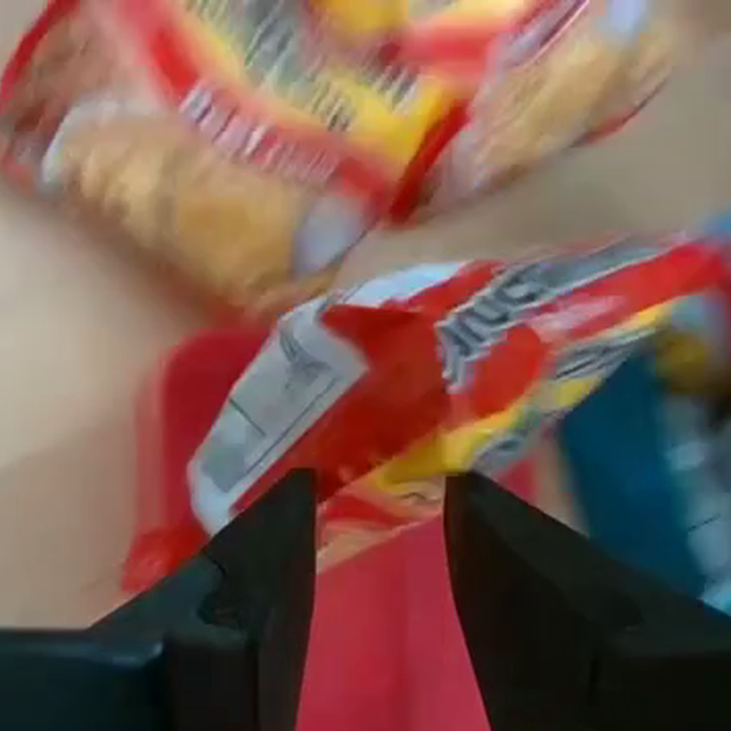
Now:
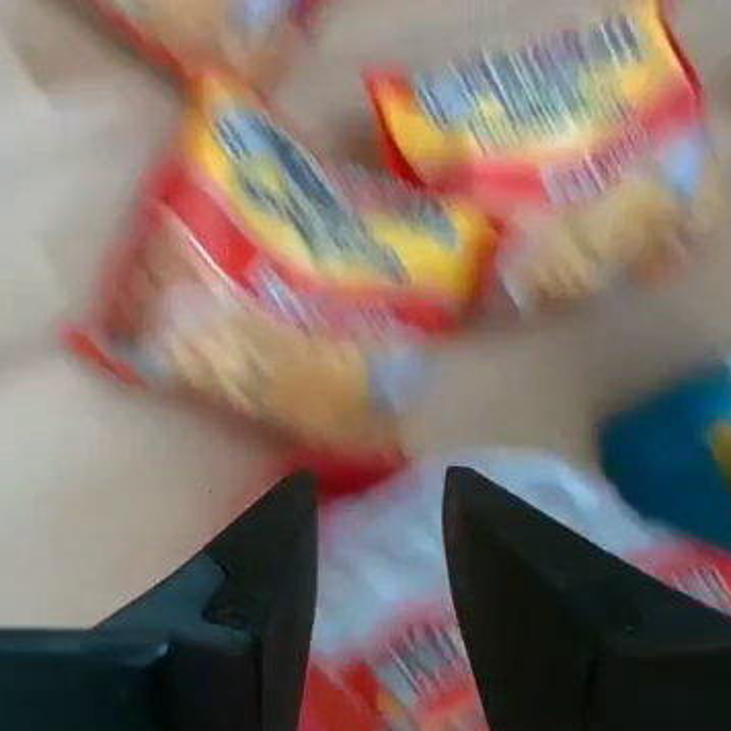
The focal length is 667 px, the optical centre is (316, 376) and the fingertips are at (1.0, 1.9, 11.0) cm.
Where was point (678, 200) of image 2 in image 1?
[624, 64]
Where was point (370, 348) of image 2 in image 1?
[301, 195]
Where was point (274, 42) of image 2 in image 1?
out of view
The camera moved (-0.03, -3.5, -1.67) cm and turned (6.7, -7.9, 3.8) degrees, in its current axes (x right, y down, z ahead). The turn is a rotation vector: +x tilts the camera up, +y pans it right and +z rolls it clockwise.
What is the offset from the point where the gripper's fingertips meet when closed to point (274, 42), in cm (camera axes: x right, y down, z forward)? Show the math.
In image 1: out of view, so can't triangulate
Depth by eye: about 26.3 cm
Right of the camera = (x - centre x) * depth / focal length = (274 - 316) * 26.3 / 667 = -1.7 cm
Down from the camera = (y - centre y) * depth / focal length = (42 - 376) * 26.3 / 667 = -13.2 cm
Offset = (right, down, depth) - fingertips = (-1.7, -13.2, 26.3) - (1.0, 1.9, 11.0) = (-2.7, -15.1, 15.3) cm
If I closed now, would that point be between the fingertips? no
